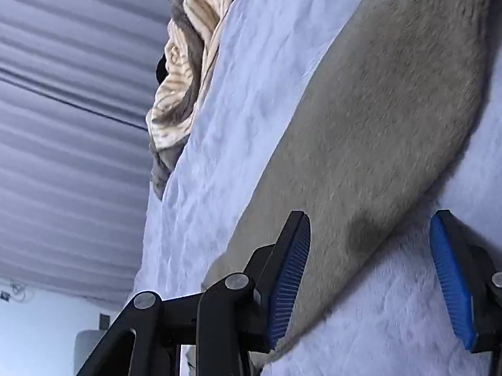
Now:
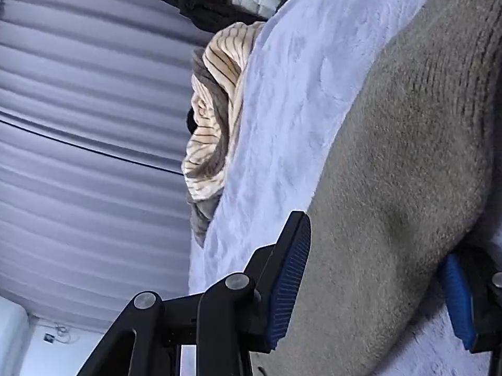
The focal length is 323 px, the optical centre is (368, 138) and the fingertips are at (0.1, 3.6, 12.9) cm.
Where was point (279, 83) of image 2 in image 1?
[263, 21]
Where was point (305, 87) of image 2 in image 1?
[293, 21]
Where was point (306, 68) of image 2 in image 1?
[295, 4]
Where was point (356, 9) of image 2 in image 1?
out of view
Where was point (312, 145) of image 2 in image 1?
[293, 75]
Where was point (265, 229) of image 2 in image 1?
[231, 168]
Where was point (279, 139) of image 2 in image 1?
[258, 73]
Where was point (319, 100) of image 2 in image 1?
[306, 32]
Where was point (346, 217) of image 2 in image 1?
[326, 132]
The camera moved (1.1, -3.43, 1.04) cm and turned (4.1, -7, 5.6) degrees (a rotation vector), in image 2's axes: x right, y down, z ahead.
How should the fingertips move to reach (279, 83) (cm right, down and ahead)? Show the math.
Same point in image 1: (263, 21)
Lens distortion: too large to triangulate
Depth ≈ 33.3 cm
Right of the camera ≈ -9.5 cm
Down from the camera ≈ -5.9 cm
Offset = (right, down, depth) - fingertips = (-9.5, -5.9, 33.3) - (0.1, 3.6, 12.9) = (-9.6, -9.5, 20.4) cm
Is that point where the fingertips would close? no
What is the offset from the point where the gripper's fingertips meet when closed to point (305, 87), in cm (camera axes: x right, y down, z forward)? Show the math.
Same point in image 1: (293, 21)
Lens distortion: too large to triangulate
Depth ≈ 26.5 cm
Right of the camera = (x - centre x) × depth / focal length = (305 - 368) × 26.5 / 323 = -5.2 cm
Down from the camera = (y - centre y) × depth / focal length = (87 - 138) × 26.5 / 323 = -4.2 cm
Offset = (right, down, depth) - fingertips = (-5.2, -4.2, 26.5) - (0.1, 3.6, 12.9) = (-5.3, -7.8, 13.6) cm
Is that point where the fingertips would close? no
